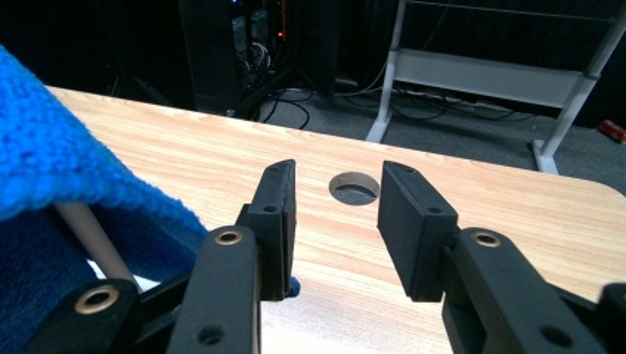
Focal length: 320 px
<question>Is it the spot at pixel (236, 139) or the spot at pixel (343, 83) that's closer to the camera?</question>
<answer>The spot at pixel (236, 139)</answer>
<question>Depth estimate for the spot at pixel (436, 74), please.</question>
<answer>4.6 feet</answer>
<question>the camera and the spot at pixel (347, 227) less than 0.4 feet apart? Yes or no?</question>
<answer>No</answer>
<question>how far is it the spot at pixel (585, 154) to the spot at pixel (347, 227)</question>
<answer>5.6 feet</answer>
